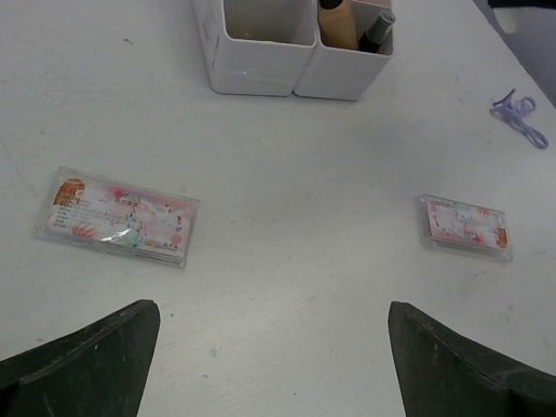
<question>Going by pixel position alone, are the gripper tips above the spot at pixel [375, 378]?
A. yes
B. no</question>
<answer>A.</answer>
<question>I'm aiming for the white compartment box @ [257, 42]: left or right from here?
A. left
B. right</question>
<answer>A.</answer>
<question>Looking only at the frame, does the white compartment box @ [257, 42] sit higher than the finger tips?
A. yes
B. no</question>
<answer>A.</answer>
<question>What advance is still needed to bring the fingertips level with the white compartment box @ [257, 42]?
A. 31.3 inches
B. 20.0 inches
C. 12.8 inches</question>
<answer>C.</answer>
